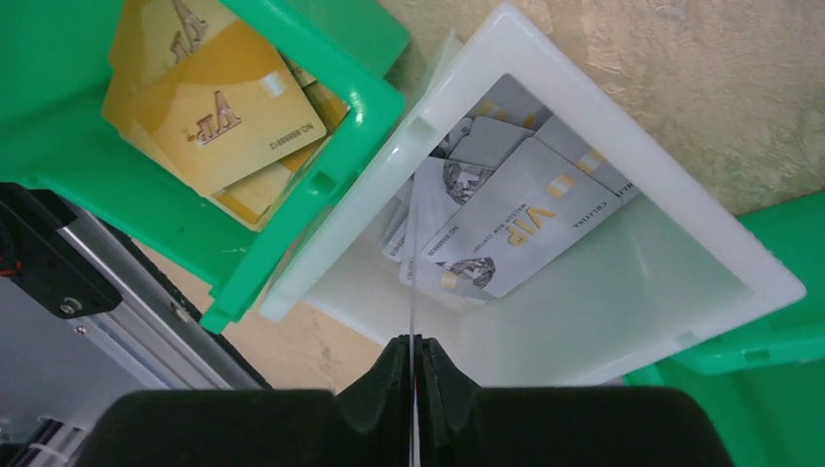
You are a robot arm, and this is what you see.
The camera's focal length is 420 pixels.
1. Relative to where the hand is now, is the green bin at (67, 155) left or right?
left
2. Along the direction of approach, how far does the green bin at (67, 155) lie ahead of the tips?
approximately 0.09 meters
